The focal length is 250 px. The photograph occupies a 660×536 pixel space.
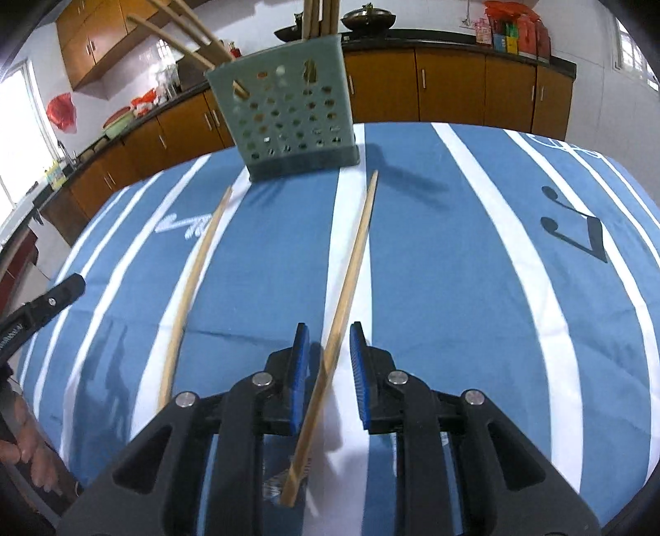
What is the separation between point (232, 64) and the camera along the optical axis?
0.162 meters

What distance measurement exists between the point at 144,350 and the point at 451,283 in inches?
8.91

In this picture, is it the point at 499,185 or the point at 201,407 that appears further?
the point at 499,185

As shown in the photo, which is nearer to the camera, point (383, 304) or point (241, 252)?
point (383, 304)

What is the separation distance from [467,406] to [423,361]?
5.8 centimetres

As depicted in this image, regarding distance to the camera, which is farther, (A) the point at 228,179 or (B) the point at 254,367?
(A) the point at 228,179

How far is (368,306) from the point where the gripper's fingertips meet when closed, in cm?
3.1

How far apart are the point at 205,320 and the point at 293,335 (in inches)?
2.68

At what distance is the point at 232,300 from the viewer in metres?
0.167

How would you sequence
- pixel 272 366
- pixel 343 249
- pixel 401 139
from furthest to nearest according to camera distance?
pixel 401 139 > pixel 343 249 > pixel 272 366

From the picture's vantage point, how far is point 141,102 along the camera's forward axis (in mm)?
1273

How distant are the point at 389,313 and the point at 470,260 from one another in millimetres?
70

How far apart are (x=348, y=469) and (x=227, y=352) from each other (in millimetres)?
97

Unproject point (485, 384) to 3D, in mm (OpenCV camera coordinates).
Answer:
(80, 59, 103)

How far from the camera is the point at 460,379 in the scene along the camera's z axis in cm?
10.8

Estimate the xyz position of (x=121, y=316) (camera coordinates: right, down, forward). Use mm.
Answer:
(-197, 45, 177)

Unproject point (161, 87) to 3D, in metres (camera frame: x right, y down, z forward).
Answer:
(-1.297, -1.406, 1.250)

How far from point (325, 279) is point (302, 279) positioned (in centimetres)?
1.6

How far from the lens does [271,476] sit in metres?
0.091

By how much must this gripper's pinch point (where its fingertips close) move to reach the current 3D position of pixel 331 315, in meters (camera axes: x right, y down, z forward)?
(0.000, -0.009, 0.018)

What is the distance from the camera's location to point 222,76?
0.558 feet

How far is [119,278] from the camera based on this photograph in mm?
216

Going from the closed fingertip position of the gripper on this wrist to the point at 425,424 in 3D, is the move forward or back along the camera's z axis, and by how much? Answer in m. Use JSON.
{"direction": "back", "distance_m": 0.072}

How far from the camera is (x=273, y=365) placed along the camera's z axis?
0.295 feet

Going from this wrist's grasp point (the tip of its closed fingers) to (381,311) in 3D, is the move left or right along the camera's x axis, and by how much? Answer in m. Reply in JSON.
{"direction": "right", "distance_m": 0.029}

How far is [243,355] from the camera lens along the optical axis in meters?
0.139

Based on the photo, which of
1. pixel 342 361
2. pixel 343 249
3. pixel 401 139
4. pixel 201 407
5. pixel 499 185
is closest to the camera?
pixel 201 407
